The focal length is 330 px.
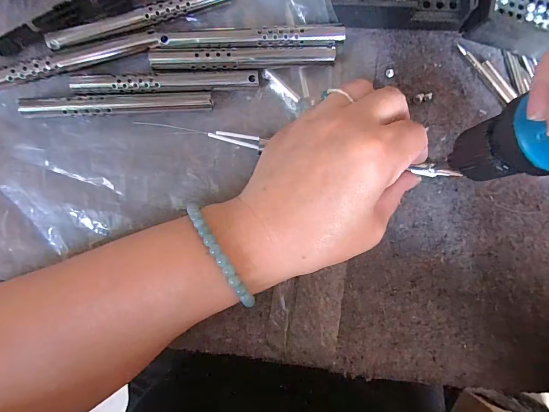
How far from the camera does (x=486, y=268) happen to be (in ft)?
0.71

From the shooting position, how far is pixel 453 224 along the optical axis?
21.2cm

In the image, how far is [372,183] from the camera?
0.467 feet

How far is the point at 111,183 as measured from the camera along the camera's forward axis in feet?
0.66

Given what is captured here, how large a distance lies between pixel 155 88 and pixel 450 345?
245 mm

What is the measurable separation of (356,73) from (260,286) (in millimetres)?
144

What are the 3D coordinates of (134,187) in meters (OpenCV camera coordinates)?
(-0.085, -0.011, 0.202)

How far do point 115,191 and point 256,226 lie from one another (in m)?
0.10

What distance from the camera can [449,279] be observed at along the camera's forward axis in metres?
0.21

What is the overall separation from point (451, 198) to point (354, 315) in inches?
3.85

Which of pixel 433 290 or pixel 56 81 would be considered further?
pixel 433 290

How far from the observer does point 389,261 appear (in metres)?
0.21

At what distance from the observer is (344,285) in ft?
0.69

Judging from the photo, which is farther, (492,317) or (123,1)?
(492,317)

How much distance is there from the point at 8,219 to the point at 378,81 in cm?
24.3

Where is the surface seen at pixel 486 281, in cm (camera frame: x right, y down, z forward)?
(14.0, 5.0, 21.5)

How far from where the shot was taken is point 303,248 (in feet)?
0.49

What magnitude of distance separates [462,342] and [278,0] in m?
0.25

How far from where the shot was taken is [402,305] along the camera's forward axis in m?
0.21

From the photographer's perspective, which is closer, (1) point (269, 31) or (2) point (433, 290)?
(1) point (269, 31)

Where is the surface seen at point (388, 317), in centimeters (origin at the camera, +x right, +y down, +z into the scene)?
(7.3, 7.1, 21.0)
